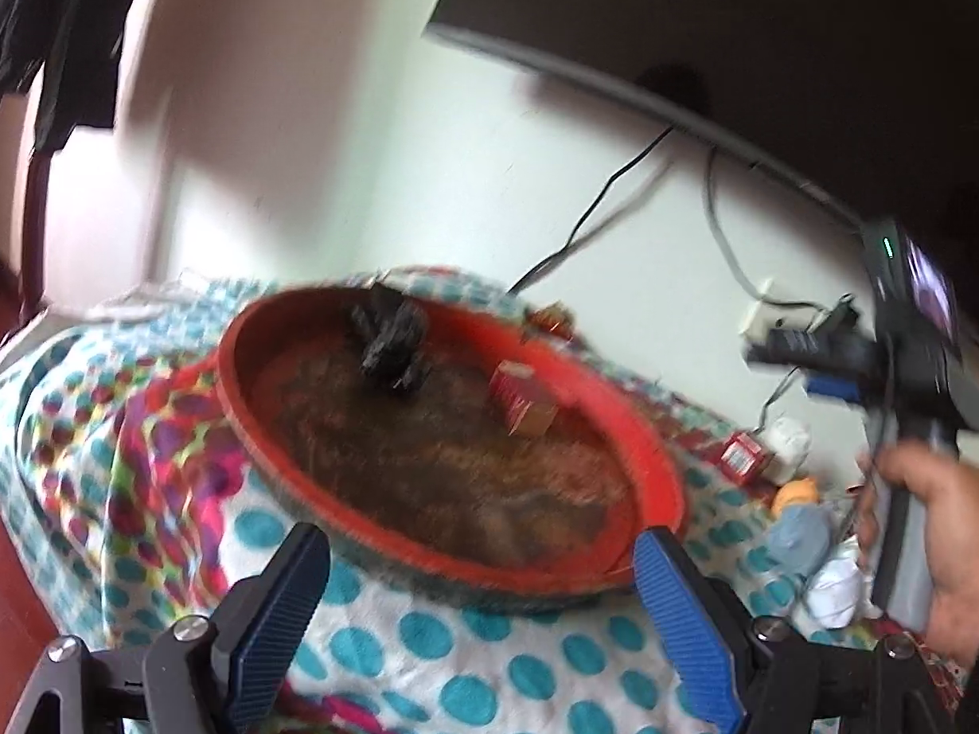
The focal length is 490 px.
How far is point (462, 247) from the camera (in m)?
0.655
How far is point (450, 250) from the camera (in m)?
0.661
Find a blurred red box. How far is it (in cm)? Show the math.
Location: (523, 396)
Opposite edges: (502, 407), (548, 387)
Span in pixels = sqrt((548 - 502)^2 + (407 - 387)^2) = 50 px
Real span ≈ 4.2 cm
Depth = focal length * real span / span in pixels = 490 * 4.2 / 50 = 41.2 cm
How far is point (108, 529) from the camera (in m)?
0.244
